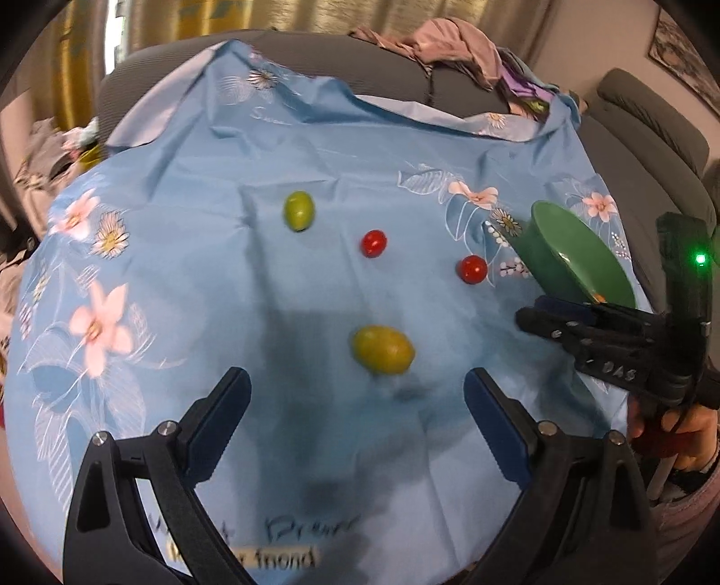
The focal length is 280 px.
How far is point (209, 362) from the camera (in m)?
0.173
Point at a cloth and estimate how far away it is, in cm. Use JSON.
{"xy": [179, 279], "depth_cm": 20.4}
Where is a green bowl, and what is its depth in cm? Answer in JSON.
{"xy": [553, 251], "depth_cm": 23.2}
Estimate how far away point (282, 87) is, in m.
0.384
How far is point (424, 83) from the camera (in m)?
0.512
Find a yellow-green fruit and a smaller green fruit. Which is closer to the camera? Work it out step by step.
Yellow-green fruit: pixel (383, 350), depth: about 18.5 cm
Smaller green fruit: pixel (299, 210), depth: about 26.1 cm
Comparison: 18.5 < 26.1
Closer to the camera: yellow-green fruit
